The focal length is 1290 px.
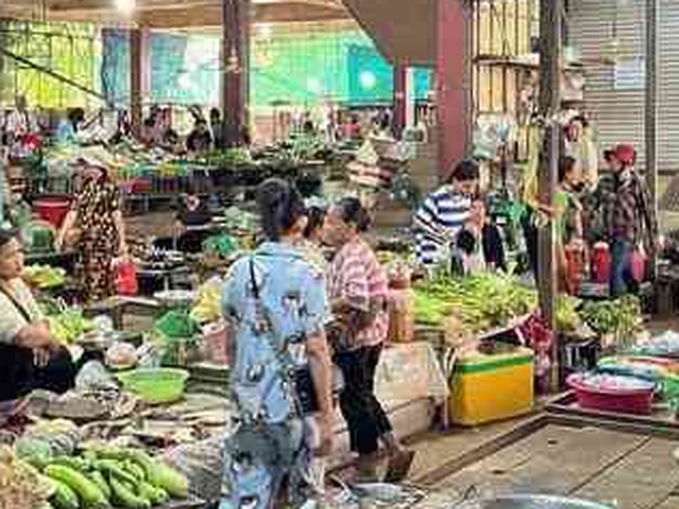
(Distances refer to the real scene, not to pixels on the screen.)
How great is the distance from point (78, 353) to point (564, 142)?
644 centimetres

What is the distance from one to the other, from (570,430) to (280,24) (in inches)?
1089

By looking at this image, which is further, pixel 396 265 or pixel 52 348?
pixel 396 265

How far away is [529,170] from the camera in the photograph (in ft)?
36.9

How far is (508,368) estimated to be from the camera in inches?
355

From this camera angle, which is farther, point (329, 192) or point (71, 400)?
point (329, 192)

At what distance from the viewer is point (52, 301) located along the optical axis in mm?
9657

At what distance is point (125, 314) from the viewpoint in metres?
11.1

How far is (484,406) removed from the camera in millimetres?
8866

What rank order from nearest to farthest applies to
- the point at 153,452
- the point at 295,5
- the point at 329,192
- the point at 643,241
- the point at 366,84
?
the point at 153,452 → the point at 643,241 → the point at 329,192 → the point at 295,5 → the point at 366,84

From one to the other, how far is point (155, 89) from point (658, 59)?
783 inches

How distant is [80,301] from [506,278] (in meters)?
4.24

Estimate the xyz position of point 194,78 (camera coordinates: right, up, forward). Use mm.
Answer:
(-3797, 4605, 34041)

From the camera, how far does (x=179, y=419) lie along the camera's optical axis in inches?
268

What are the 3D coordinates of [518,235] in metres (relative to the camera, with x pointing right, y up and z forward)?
(1.67, 0.18, 12.05)

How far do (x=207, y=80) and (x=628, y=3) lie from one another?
21.5 meters

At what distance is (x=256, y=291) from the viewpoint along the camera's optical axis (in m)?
5.13

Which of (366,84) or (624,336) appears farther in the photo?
(366,84)

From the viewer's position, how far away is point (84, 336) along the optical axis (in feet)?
27.9

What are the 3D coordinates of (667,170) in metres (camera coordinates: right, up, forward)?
(3.84, 0.98, 15.16)

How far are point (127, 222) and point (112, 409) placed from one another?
38.8 feet

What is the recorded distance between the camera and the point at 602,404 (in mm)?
7092

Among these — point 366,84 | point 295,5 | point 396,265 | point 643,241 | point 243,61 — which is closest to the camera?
point 396,265
